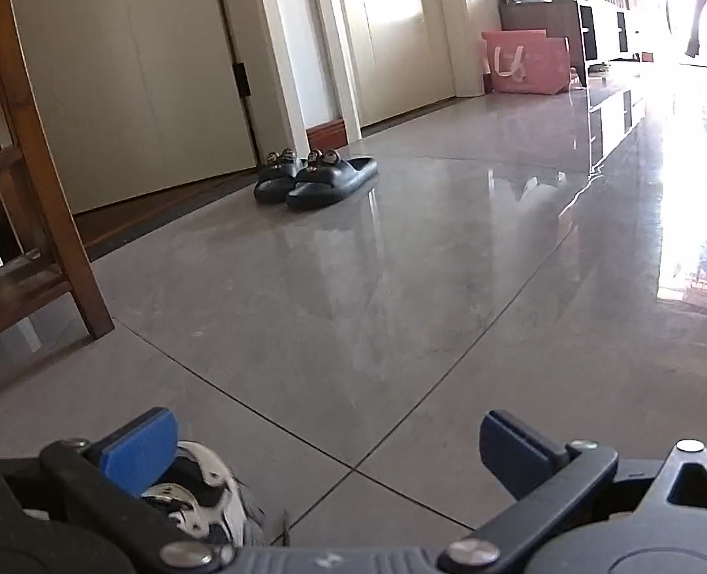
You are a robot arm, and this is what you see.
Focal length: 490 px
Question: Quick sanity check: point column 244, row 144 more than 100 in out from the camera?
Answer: No

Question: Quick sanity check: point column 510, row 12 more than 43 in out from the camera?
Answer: Yes

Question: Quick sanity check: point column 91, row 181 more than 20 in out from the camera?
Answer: Yes

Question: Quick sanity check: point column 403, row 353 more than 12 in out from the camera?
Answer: Yes

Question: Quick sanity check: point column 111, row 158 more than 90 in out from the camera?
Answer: No

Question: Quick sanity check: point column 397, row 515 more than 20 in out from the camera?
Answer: No

